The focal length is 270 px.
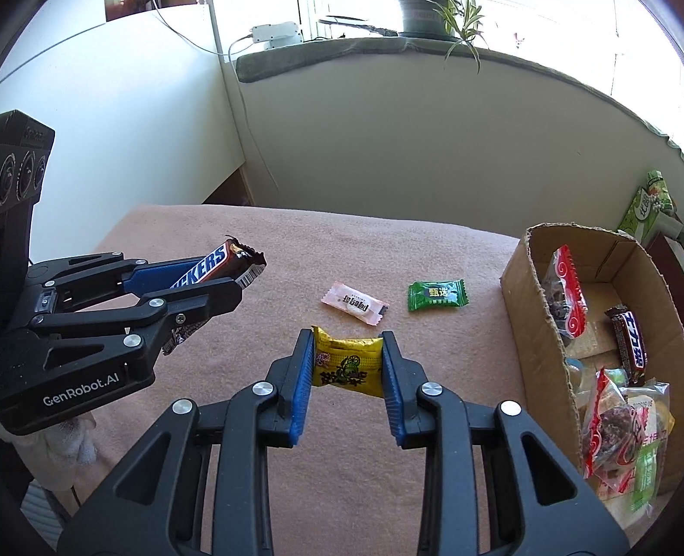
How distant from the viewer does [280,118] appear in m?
0.569

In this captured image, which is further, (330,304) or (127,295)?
(127,295)

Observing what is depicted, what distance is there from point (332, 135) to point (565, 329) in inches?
24.35

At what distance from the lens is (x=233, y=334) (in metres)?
0.195

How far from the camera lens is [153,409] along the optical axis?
0.153 meters

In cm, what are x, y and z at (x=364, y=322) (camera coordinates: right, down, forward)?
(1.7, 3.3, 19.3)

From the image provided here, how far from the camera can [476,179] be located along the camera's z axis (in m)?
0.561

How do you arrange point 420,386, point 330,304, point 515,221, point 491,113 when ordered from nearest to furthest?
1. point 420,386
2. point 330,304
3. point 491,113
4. point 515,221

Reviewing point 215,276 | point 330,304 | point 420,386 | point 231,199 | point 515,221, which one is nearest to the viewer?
point 420,386

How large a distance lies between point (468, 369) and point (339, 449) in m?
0.099

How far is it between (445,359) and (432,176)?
1.782 feet

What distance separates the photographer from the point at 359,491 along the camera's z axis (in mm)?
118

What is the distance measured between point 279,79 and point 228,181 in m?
0.366

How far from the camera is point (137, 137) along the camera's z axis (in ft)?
1.148

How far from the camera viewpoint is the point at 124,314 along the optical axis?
7.8 centimetres

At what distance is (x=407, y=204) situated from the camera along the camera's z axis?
67.4cm

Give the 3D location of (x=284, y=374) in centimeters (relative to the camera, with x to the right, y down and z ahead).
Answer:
(-2.1, 3.5, 9.0)

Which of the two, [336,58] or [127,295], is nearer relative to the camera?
[127,295]

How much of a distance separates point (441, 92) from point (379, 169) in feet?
0.817

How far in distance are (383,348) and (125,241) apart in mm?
405

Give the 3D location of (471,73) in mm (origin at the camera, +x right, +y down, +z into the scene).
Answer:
(265, -415, 376)

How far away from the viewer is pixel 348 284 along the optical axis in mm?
217

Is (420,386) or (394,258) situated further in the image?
(394,258)
